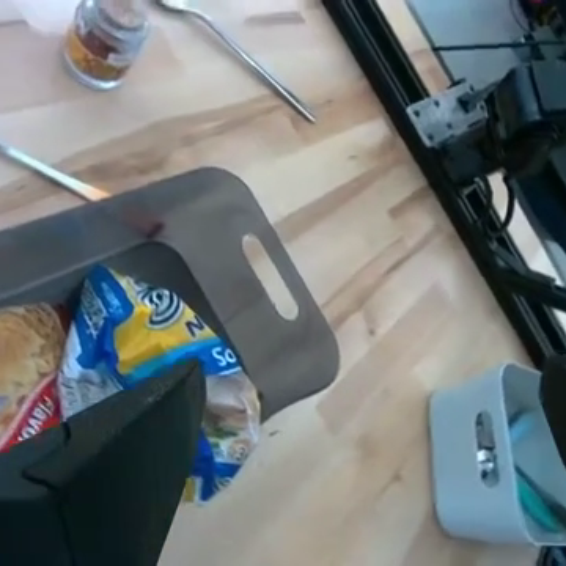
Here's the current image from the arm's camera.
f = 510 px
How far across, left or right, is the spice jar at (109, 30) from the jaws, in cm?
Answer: Left: 14 cm
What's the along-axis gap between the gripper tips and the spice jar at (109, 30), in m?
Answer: Around 0.24 m
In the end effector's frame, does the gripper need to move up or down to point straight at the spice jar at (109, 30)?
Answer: Up
